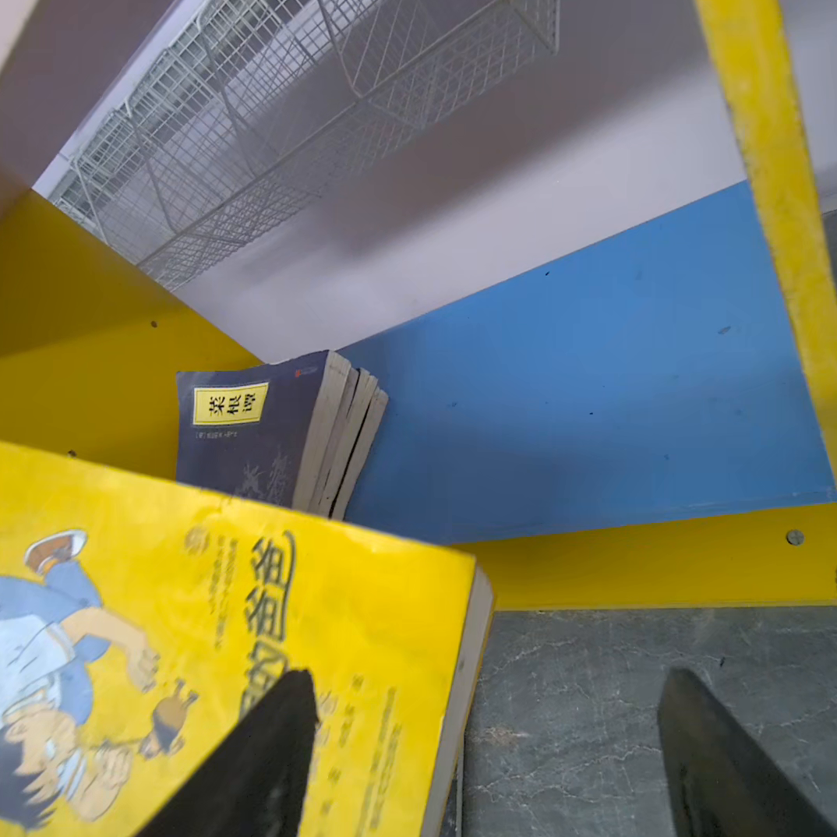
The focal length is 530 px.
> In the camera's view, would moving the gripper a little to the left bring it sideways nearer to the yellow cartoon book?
yes
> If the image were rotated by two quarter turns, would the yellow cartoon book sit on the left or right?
right
